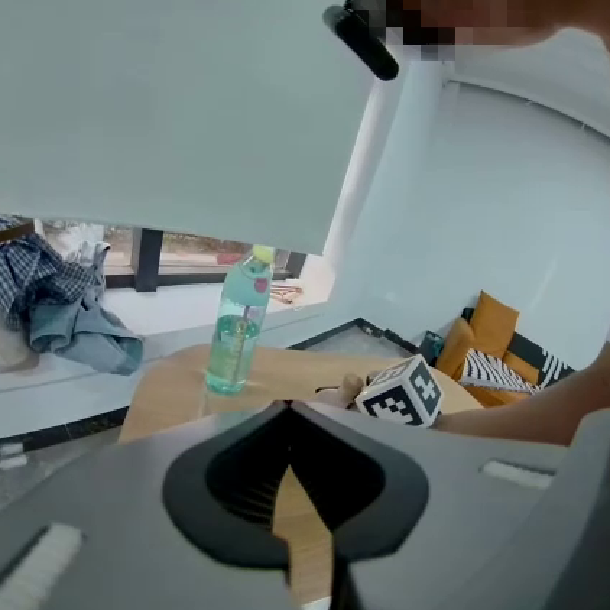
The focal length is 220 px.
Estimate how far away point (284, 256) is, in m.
1.466
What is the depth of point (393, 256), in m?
2.014
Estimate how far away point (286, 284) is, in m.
1.346
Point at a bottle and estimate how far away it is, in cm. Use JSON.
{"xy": [247, 285], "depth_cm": 31.4}
